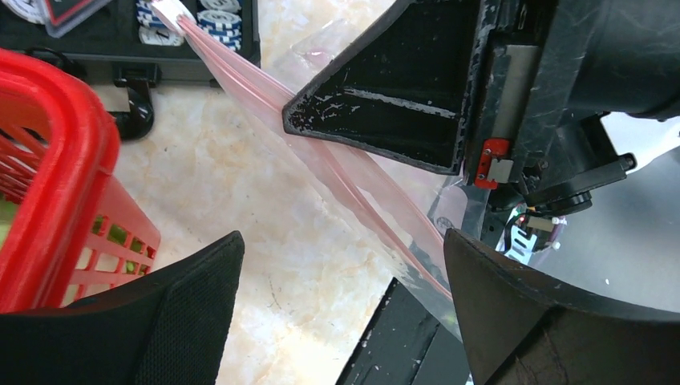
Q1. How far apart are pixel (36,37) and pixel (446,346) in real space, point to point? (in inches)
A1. 18.5in.

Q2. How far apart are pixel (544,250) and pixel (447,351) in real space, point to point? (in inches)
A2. 6.8in.

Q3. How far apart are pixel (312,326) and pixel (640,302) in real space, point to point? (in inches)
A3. 16.2in.

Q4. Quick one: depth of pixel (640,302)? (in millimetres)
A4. 429mm.

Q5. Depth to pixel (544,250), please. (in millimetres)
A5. 413mm.

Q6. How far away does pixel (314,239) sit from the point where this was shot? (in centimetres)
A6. 35.4cm.

